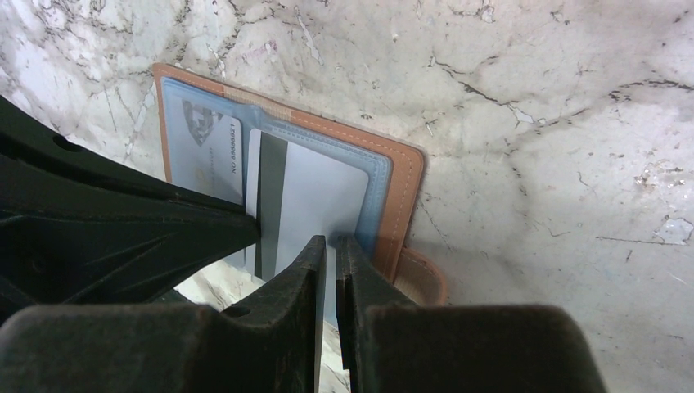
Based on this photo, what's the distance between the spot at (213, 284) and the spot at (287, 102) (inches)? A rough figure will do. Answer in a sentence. From the spot at (213, 284) to the spot at (287, 102) it is 6 inches.
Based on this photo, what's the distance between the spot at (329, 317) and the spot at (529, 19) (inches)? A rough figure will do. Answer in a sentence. From the spot at (329, 317) to the spot at (529, 19) it is 6 inches.
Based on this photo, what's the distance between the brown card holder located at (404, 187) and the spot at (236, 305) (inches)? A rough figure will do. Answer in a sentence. From the brown card holder located at (404, 187) to the spot at (236, 305) it is 3 inches.
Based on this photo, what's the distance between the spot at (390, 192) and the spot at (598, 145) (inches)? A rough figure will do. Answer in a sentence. From the spot at (390, 192) to the spot at (598, 145) it is 3 inches.
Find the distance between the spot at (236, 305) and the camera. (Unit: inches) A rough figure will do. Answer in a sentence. The z-distance from the camera to the spot at (236, 305) is 3 inches.
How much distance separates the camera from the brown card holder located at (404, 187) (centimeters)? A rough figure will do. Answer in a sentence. The depth of the brown card holder located at (404, 187) is 13 centimeters.
